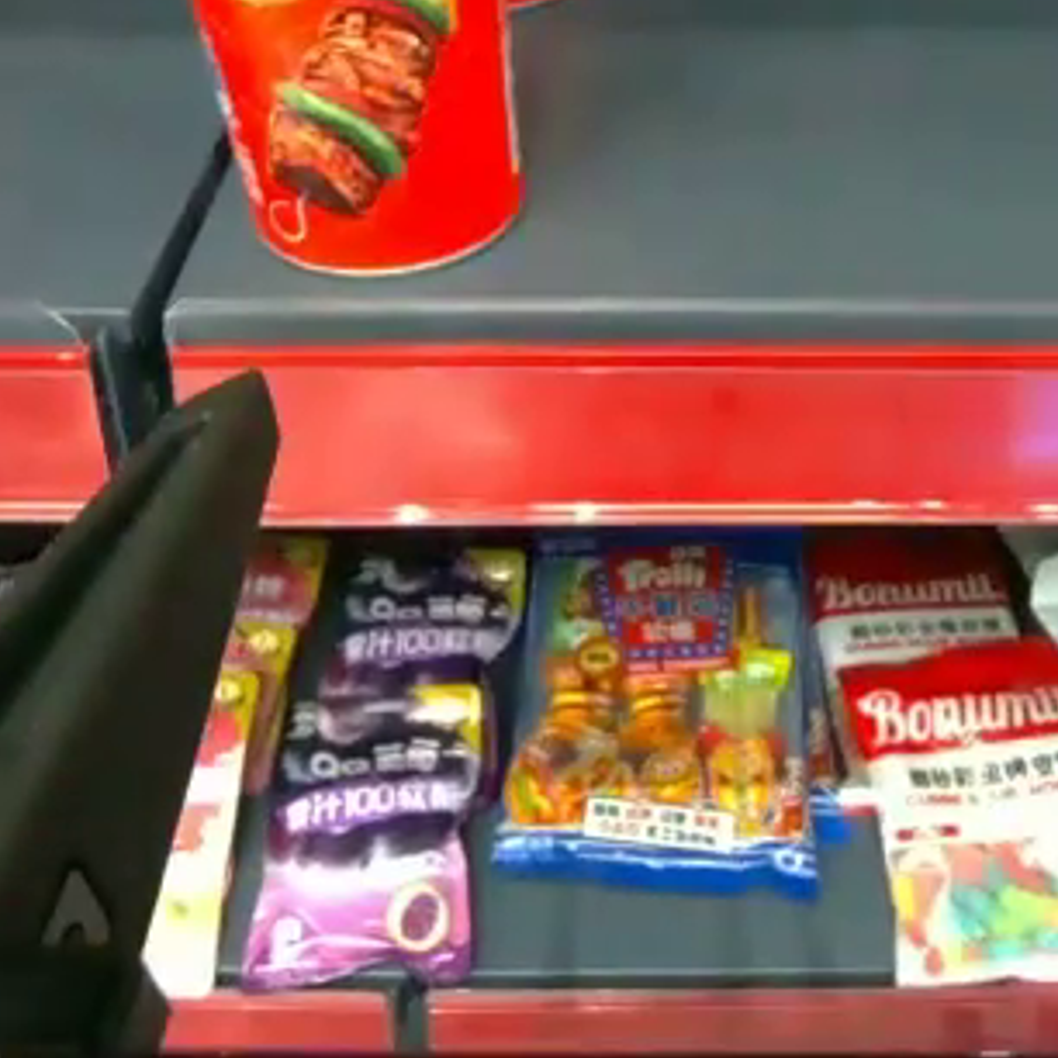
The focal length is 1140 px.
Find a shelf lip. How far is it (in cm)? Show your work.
Pixel: (710, 430)
Edge pixels: (957, 347), (957, 520)
Apparent span = 520 - 347 = 173 px
Actual span: about 3.8 cm
Distance from the camera = focal length * actual span / apparent span = 1140 * 3.8 / 173 = 25.0 cm
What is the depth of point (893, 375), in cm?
24.2
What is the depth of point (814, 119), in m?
0.304
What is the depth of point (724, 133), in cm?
29.9
